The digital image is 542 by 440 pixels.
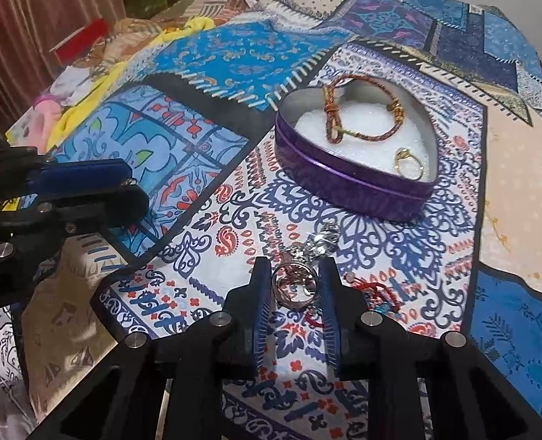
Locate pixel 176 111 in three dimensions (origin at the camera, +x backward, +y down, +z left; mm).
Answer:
(-199, -85, 76)

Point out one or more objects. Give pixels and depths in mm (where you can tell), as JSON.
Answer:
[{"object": "shiny charm", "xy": [324, 240], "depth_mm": 142}, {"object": "gold ring", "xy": [408, 167]}, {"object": "silver key ring", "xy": [295, 285]}, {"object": "purple heart-shaped tin", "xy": [335, 175], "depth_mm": 134}, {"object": "patchwork cloth", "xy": [537, 243]}]

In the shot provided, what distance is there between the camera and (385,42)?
256 mm

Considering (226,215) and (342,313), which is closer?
(342,313)

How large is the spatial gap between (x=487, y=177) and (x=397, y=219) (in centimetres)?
10.5

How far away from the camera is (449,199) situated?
0.497 feet

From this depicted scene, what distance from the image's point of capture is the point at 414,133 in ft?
0.502

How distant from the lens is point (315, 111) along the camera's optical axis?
0.545 feet

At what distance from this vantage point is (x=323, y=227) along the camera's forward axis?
0.147 metres

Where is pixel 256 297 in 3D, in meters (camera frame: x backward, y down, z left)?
(-0.094, 0.027, 0.005)

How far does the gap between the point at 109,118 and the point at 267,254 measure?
0.602 ft

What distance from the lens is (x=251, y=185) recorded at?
16.4 cm

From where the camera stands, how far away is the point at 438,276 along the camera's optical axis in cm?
12.3

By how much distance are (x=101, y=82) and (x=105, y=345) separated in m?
0.514

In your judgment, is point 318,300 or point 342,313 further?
point 318,300

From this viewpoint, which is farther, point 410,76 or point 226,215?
point 410,76

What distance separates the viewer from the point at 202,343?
0.232ft

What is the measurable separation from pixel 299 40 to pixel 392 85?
183 mm
